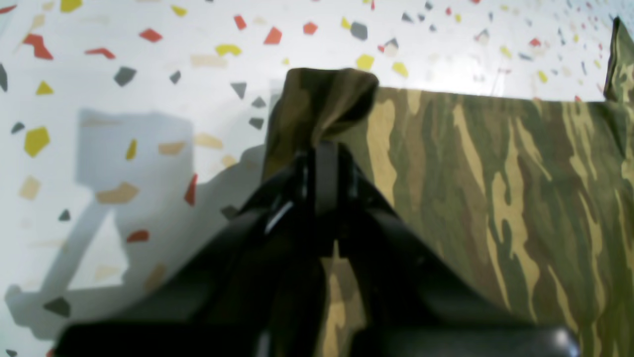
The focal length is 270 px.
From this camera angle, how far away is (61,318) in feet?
0.328

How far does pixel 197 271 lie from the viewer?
5.9 cm

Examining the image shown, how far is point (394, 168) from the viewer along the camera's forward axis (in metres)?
0.156

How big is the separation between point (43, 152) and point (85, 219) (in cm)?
3.4

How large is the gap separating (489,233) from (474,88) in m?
0.104

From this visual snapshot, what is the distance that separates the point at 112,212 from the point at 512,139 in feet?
0.788

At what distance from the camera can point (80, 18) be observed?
4.98 inches

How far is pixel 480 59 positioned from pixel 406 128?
0.319ft

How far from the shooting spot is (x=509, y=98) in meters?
0.200

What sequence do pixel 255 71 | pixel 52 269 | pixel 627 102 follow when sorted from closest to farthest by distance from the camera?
1. pixel 52 269
2. pixel 255 71
3. pixel 627 102

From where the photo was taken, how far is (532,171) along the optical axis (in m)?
0.186

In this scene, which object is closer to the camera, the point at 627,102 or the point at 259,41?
the point at 259,41

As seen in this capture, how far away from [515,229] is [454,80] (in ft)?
0.353

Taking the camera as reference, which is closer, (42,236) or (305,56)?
(42,236)

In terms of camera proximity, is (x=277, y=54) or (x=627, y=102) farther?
(x=627, y=102)

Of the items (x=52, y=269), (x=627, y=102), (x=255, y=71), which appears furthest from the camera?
(x=627, y=102)

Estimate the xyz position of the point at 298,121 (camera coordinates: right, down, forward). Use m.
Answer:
(-0.012, -0.029, 0.132)

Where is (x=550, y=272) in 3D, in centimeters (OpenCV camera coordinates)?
(14.3, 5.8, 16.7)

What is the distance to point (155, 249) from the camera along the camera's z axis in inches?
4.50

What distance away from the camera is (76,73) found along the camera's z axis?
121mm

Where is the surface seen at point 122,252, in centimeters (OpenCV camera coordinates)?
(-8.3, 2.9, 11.1)

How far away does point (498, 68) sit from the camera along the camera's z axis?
206 millimetres

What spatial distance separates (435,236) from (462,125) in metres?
0.079
